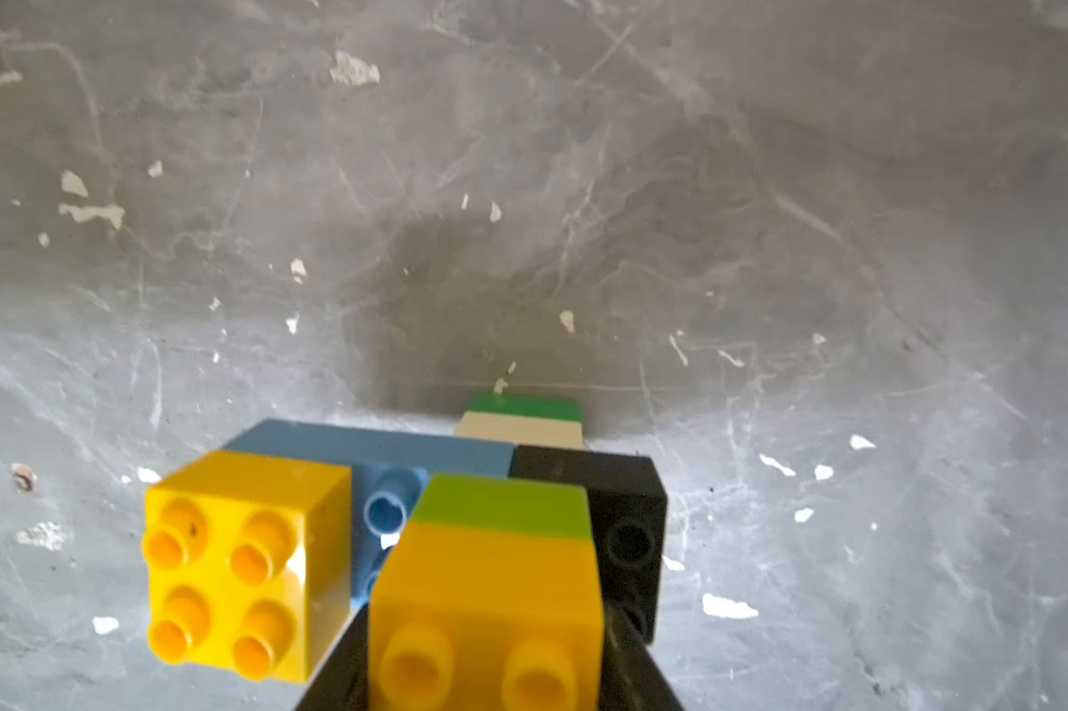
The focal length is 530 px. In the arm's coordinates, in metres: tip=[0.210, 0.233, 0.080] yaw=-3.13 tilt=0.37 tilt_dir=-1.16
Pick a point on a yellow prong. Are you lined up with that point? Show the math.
Yellow prong: pixel (416, 668)
Where the gripper would land: (485, 629)
Error right in the image ≈ -0.007 m
Error up in the image ≈ 0.010 m (measured in the arm's xy plane; from this camera angle, the point appears below the landing spot)
Image right, in the arm's axes = (cos(yaw), sin(yaw)) = (cos(-3.13), sin(-3.13)) = (-1.000, -0.012)
Image up, in the arm's axes = (-sin(yaw), cos(yaw)) = (0.012, -1.000)
Move = error right * image right + error up * image up = -0.007 * (-1.000, -0.012) + 0.010 * (0.012, -1.000) = (0.007, -0.010) m
New position = tip + move = (0.210, 0.233) + (0.007, -0.010) = (0.217, 0.223) m
Length of the move = sqrt(0.007^2 + (-0.010)^2) = 0.012 m
Lined up (within 0.02 m)? 0.012 < 0.02, so yes
